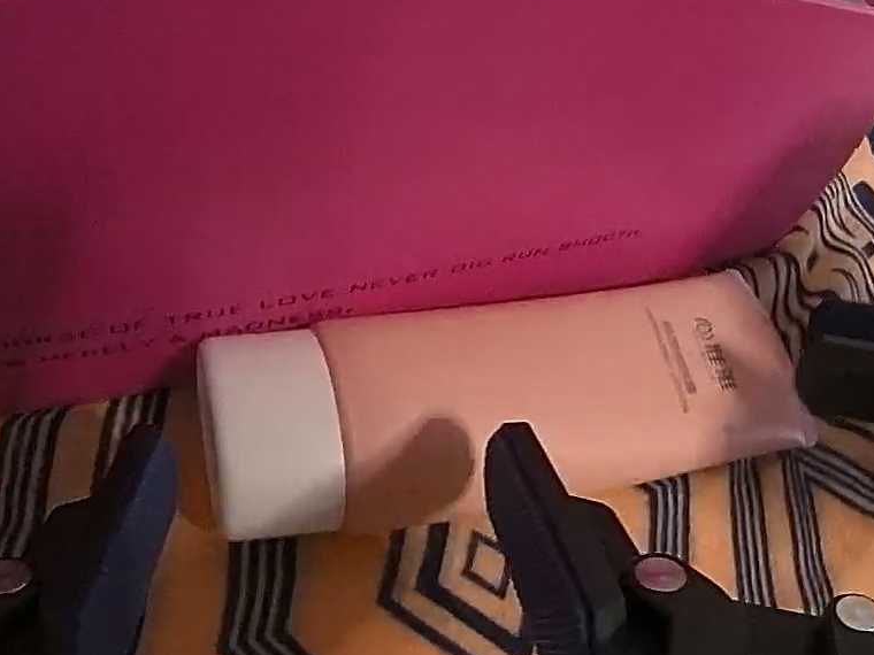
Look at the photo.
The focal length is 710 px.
(1) Which vertical edge of the picture, left or right, is nearest to the white cap at (268, 394)? Format: JSON
Solution: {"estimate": "left"}
(2) Which side edge, right or left, would the white cap at (268, 394) leave the frame through if it took the longest horizontal path out? Format: JSON
Solution: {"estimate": "right"}
(3) Between the magenta box at (121, 37) and the image centre, which has the smaller pixel x-coordinate, the object or the centre? Format: JSON
Solution: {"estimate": "the object"}
